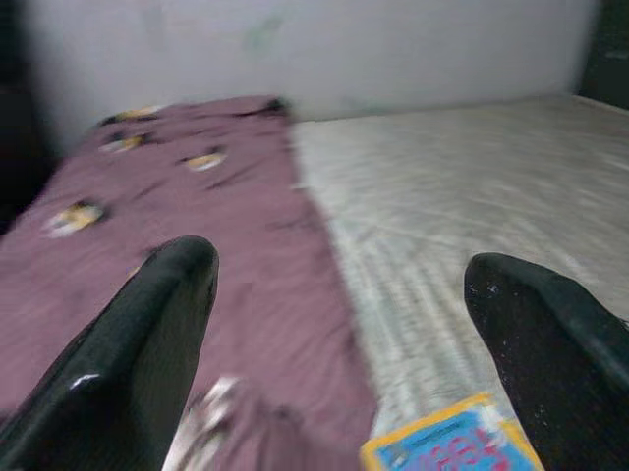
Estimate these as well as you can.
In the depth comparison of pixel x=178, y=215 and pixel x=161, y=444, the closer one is pixel x=161, y=444.
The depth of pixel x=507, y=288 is 0.083m.
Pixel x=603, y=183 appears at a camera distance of 0.873m.
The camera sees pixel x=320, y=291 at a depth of 0.572m.
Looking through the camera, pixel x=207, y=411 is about 0.355m away.
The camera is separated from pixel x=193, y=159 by 1.025m.
